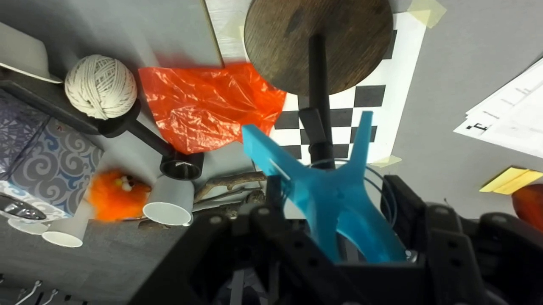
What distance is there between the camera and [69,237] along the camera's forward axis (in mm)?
671

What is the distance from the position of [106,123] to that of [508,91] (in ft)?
1.781

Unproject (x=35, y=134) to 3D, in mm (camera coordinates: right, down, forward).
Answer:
(-341, -27, 448)

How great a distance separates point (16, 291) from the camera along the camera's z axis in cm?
416.7

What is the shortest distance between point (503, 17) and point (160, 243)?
310.5 cm

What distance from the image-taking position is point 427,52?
381 millimetres

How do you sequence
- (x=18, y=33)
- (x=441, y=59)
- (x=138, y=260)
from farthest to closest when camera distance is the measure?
(x=138, y=260) → (x=441, y=59) → (x=18, y=33)

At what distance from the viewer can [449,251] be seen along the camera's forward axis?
92mm

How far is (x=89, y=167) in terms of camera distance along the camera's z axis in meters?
0.530

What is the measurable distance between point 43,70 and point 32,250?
3.836m

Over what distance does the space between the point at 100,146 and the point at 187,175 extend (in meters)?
0.168

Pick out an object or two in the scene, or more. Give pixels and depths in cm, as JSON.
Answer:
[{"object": "peg", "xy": [328, 188], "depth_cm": 15.7}]

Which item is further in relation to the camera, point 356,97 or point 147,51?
point 356,97

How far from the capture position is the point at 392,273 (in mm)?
92

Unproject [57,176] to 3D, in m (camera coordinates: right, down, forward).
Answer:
(-0.328, 0.035, 0.475)

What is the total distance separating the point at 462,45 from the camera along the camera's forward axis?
14.61 inches

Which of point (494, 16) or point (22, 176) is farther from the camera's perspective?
point (22, 176)

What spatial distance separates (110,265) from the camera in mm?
3482
